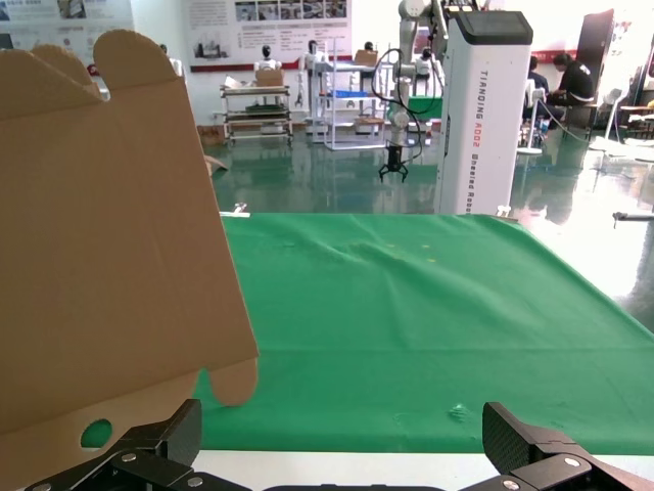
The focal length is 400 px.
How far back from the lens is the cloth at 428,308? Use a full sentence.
The z-distance from the camera to the cloth at 428,308 is 51.3cm.
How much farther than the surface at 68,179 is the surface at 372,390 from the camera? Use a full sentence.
The surface at 372,390 is farther from the camera than the surface at 68,179 by 10.0cm.
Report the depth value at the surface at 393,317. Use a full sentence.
In this image, the depth of the surface at 393,317 is roughly 49.5cm.
